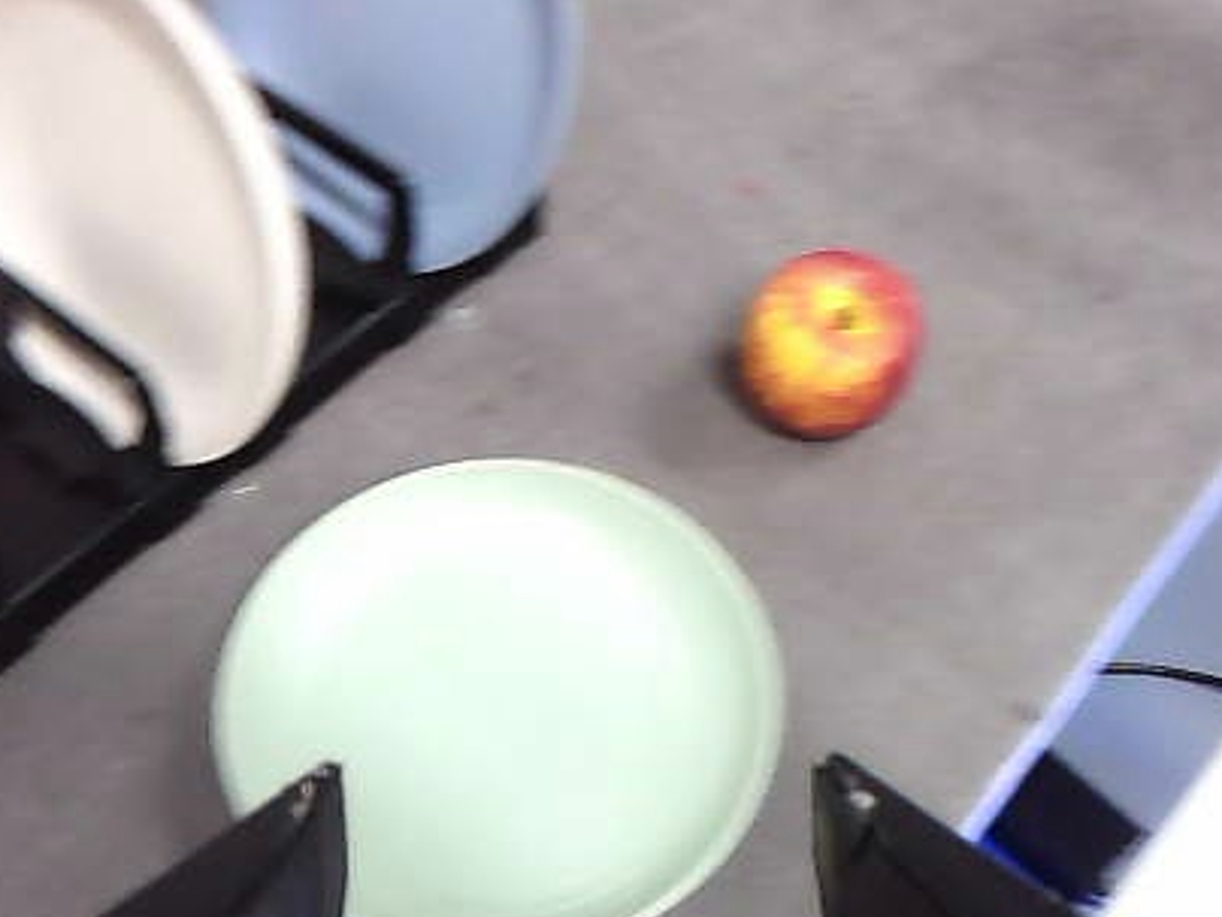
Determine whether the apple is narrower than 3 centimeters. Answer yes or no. no
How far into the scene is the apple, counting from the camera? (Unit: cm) about 55.5 centimeters
